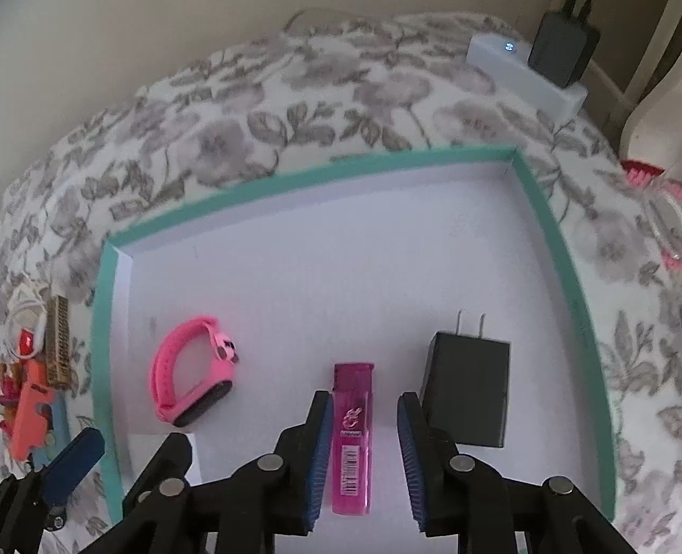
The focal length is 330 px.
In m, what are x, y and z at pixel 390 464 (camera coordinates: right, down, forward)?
(0.025, 0.097, 0.151)

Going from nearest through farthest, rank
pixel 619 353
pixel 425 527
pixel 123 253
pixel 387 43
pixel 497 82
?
1. pixel 425 527
2. pixel 619 353
3. pixel 123 253
4. pixel 497 82
5. pixel 387 43

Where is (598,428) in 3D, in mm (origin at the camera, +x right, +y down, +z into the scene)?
(139, 78, 122)

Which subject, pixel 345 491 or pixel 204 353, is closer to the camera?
pixel 345 491

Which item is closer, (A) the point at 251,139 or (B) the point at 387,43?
(A) the point at 251,139

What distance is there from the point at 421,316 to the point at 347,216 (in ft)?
0.256

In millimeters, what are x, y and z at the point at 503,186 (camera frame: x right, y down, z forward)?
(110, -66, 201)

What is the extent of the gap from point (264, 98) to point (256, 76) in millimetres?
50

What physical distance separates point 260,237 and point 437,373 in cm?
13.9

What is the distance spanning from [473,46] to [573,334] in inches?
10.83

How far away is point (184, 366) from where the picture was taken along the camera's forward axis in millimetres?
186

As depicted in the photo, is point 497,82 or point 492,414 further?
point 497,82

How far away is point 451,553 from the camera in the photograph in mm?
125

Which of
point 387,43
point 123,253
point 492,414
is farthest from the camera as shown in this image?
point 387,43

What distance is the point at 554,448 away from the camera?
0.138 metres

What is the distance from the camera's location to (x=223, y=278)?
0.671 ft

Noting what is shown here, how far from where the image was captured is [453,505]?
59 millimetres

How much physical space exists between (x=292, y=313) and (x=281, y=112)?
18.2 centimetres

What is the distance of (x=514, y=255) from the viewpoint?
18.3 centimetres

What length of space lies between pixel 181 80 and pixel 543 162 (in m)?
0.405

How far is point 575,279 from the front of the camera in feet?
0.475

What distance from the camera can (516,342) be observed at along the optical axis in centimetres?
16.4

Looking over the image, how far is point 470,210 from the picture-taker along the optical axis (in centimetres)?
19.8
